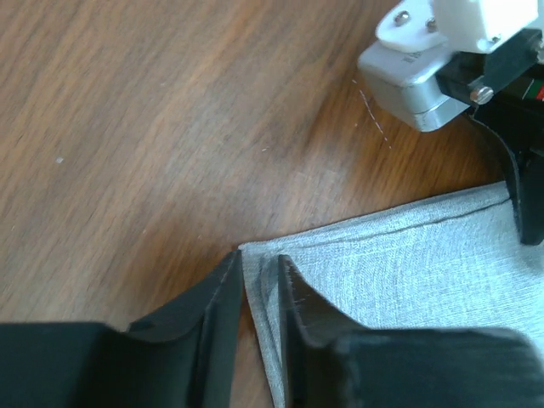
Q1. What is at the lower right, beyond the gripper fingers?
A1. It is a folded, light blue-grey cloth.

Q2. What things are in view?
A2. A folded light cloth on a brown wooden surface, dark gripper fingers at the bottom, and part of a white, grey and black mechanical device at the upper right.

Q3. Does reaching the napkin @ x=408, y=263 mean moving the hand left or right? Tell me briefly.
A3. I'm going with right.

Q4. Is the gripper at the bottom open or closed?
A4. Slightly open

